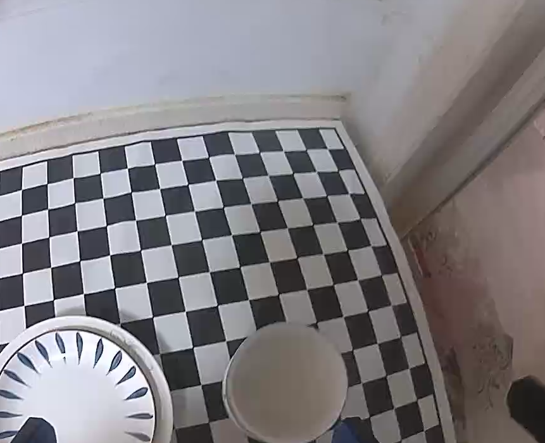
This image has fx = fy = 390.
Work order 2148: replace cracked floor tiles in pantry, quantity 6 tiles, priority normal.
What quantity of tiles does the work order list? 6 tiles
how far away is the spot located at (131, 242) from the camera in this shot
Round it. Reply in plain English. Depth: 18 inches.
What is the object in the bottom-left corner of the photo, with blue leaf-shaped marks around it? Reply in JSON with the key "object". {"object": "plate"}
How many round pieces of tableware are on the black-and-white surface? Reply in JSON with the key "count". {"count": 2}
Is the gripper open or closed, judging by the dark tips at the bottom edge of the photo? Open
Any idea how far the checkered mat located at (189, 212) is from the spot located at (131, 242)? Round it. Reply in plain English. It's about 3 inches.
